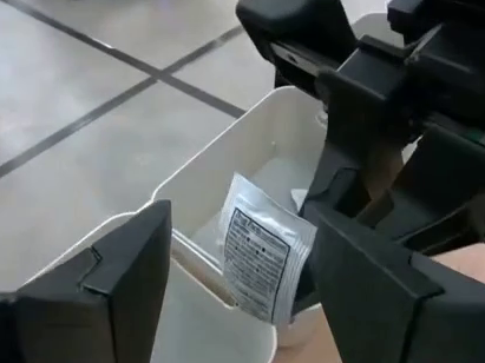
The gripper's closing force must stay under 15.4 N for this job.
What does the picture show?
Black robot gripper parts and a printed white sachet are seen over pale plastic bins, with a tiled floor behind.
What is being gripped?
A white sachet with dark print
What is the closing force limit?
15.4 N
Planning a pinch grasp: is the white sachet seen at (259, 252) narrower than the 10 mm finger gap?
No.
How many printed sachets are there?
One
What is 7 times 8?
Seven times eight is 56.
